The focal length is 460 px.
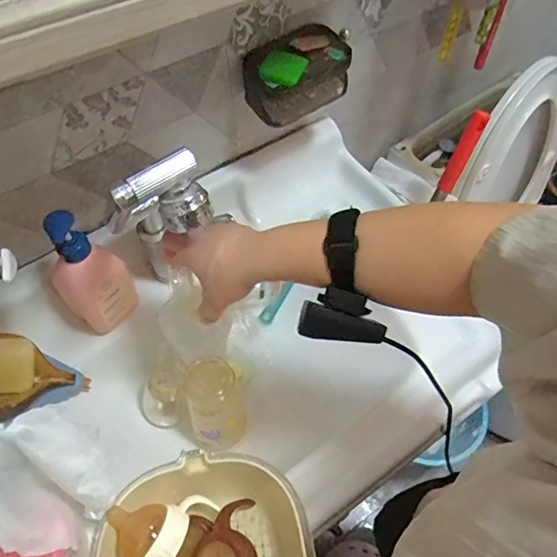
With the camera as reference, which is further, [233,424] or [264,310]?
[264,310]

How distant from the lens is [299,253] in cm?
38.4

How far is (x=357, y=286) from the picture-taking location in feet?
1.24

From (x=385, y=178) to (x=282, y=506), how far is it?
661mm

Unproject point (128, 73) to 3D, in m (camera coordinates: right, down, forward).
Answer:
(-0.169, -0.231, 0.519)

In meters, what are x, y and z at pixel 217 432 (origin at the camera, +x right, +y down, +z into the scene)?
(-0.082, 0.206, 0.615)

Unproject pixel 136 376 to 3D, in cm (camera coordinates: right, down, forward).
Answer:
(-20.9, 14.4, 67.7)

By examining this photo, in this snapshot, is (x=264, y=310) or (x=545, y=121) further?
(x=545, y=121)

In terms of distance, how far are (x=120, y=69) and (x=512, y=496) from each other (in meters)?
0.53

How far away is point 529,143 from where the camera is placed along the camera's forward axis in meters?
0.93

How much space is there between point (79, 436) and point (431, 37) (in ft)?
2.56

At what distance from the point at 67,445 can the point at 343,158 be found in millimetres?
591

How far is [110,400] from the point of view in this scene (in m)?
0.66

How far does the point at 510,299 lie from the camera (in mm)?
304

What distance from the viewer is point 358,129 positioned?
881 millimetres

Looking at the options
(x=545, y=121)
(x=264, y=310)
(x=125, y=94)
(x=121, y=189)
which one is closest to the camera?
(x=121, y=189)

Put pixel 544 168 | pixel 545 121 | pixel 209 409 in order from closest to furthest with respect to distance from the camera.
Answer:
pixel 209 409, pixel 545 121, pixel 544 168

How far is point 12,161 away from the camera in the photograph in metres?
0.52

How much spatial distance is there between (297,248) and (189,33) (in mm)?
310

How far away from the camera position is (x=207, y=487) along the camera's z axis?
0.49m

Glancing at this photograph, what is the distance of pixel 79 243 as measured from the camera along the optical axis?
0.54 metres

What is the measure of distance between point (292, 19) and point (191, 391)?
1.625 feet

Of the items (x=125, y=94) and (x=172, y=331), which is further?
(x=172, y=331)
